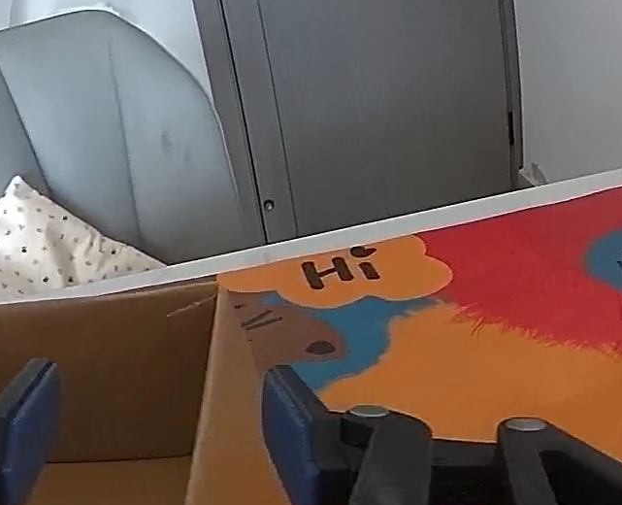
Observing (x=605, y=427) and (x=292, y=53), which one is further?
(x=292, y=53)

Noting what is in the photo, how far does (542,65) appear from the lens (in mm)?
1794

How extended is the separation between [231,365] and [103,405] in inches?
3.72

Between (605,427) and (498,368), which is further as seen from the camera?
(498,368)

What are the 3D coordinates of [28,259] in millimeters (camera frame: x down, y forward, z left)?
(11, 812, 331)

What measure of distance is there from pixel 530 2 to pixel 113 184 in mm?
1305

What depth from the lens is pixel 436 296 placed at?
18.29 inches

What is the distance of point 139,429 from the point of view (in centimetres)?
33.7

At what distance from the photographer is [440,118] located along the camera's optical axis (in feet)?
6.592

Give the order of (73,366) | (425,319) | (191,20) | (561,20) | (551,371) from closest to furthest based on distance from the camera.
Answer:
(73,366), (551,371), (425,319), (561,20), (191,20)

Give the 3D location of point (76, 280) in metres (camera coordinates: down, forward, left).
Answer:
(0.036, 0.869, 0.290)

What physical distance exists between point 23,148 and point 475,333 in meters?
0.671

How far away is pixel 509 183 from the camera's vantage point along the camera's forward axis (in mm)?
2131

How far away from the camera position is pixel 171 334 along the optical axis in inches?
12.35

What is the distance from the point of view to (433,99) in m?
1.982

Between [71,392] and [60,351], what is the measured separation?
24 millimetres

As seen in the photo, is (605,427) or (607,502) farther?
(605,427)

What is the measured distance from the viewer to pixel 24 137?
873mm

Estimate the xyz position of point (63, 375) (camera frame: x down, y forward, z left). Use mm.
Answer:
(59, 321, 114)

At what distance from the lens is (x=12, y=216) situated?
81.1 centimetres

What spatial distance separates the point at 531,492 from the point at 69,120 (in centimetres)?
90.7

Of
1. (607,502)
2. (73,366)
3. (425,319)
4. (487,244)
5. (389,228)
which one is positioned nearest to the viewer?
(607,502)

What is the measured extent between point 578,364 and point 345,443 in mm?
319
